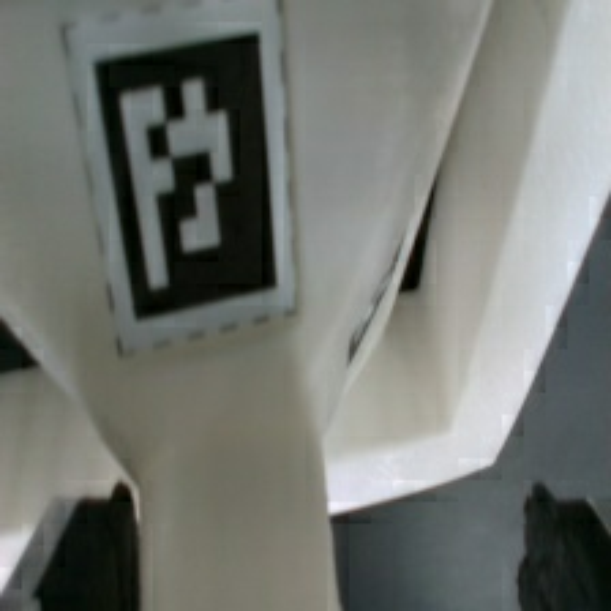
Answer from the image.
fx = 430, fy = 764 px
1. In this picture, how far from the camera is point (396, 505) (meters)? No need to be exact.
I'd estimate 0.21 m.
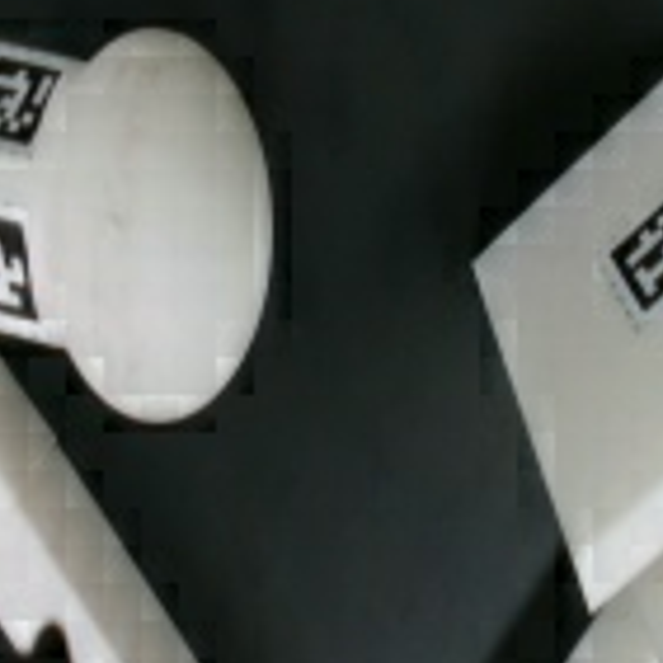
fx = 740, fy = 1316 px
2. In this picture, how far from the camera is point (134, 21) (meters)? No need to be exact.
I'd estimate 0.23 m.
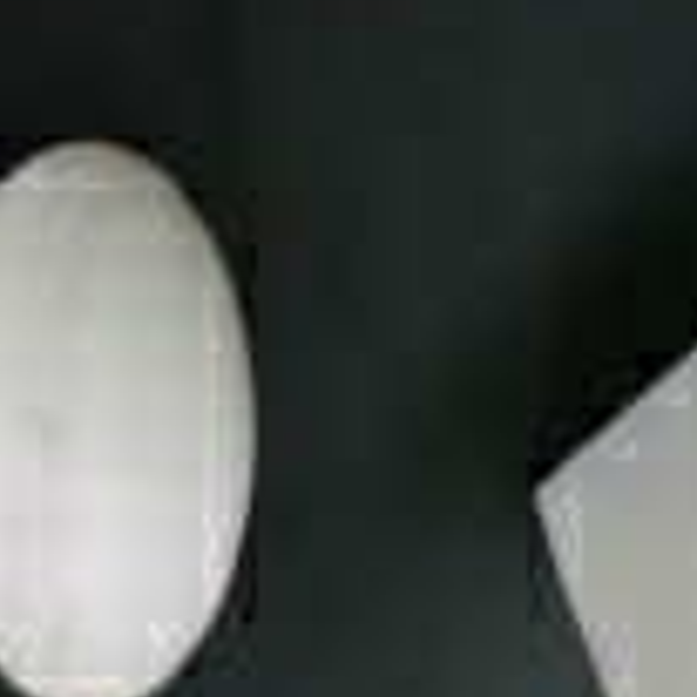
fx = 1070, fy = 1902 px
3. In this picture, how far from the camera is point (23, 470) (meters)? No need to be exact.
I'd estimate 0.17 m.
